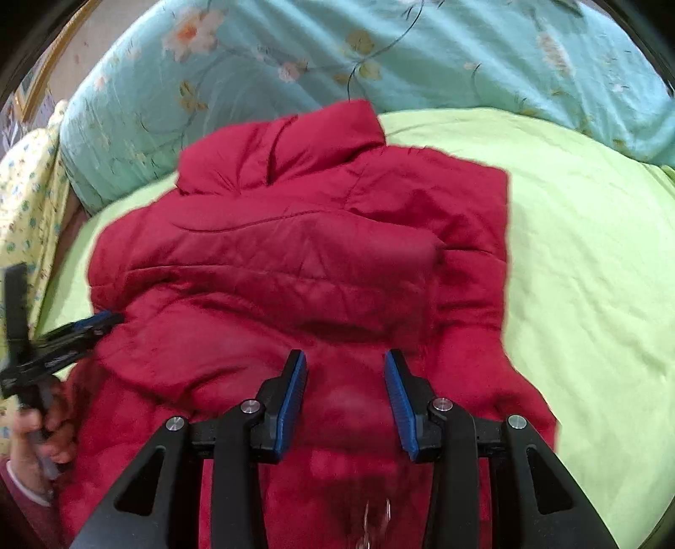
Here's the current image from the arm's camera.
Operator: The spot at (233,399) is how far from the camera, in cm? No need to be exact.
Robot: 11 cm.
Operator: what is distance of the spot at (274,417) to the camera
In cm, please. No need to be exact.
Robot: 7 cm.
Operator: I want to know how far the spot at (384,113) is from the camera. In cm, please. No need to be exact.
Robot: 29 cm.
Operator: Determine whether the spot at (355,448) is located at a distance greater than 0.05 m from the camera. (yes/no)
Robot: Yes.
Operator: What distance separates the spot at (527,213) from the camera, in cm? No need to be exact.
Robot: 18 cm.
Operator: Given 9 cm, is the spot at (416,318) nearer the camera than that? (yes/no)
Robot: No.
